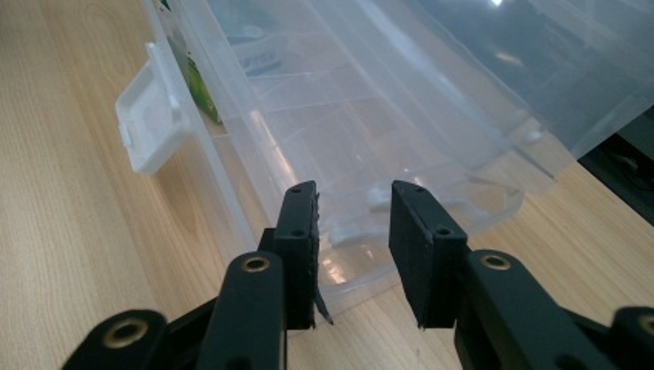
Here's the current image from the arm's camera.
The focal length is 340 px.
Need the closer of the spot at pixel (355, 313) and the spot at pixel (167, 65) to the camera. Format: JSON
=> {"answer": "spot at pixel (167, 65)"}
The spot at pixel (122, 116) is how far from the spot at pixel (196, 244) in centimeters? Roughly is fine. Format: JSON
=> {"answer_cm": 10}
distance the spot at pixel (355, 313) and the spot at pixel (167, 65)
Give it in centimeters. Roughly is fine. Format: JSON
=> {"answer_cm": 21}
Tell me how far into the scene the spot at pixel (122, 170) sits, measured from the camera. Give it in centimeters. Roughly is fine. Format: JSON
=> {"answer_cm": 26}
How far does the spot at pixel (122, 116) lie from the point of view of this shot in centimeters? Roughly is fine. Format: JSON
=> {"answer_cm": 23}
